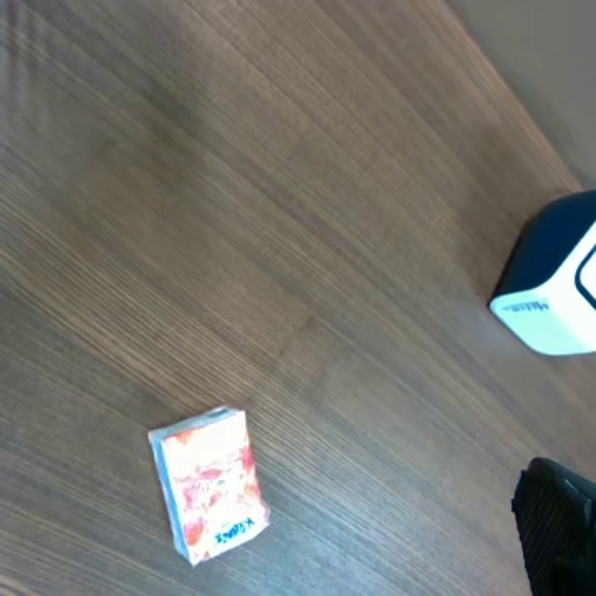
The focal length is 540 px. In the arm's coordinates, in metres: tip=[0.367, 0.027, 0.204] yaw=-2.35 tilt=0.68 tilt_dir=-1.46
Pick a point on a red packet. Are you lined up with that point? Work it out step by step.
Red packet: at (202, 447)
Where the gripper would land if it went straight down: (66, 381)
Offset right in the image ≈ 0.068 m
Offset up in the image ≈ -0.036 m
Image right, in the arm's axes = (cos(yaw), sin(yaw)) = (cos(-2.35), sin(-2.35)) = (-0.703, -0.711)
Image up, in the arm's axes = (-sin(yaw), cos(yaw)) = (0.711, -0.703)
Move = offset right × image right + offset up × image up = 0.068 × (-0.703, -0.711) + (-0.036) × (0.711, -0.703) = (-0.073, -0.023) m
New position = tip + move = (0.367, 0.027) + (-0.073, -0.023) = (0.294, 0.004) m
Distance to move = √((-0.073)² + (-0.023)²) = 0.077 m
Lined up (within 0.02 m)? 0.077 ≥ 0.02, so no
